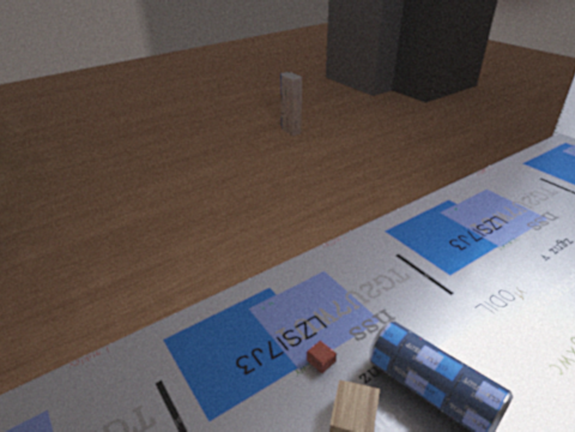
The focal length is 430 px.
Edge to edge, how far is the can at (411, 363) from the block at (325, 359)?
3.5 cm
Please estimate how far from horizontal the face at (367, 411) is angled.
0°
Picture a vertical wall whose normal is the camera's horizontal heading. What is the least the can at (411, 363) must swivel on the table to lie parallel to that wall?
42°
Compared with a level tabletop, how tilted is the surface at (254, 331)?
0°
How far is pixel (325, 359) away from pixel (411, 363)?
9.2 cm
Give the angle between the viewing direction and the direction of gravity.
55°
